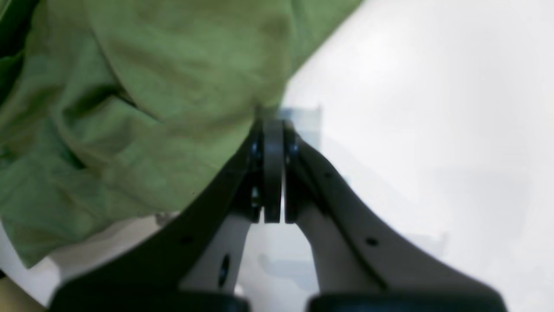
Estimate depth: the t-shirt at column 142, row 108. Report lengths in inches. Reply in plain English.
5.2 in, roughly.

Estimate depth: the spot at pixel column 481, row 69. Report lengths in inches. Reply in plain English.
4.1 in, roughly.

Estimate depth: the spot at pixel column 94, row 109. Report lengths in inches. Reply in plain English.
5.7 in, roughly.

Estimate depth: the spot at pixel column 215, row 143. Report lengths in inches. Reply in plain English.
5.2 in, roughly.

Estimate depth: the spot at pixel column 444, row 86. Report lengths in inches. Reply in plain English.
4.3 in, roughly.

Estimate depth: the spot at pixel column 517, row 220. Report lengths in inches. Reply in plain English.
4.6 in, roughly.

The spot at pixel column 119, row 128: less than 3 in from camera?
nope

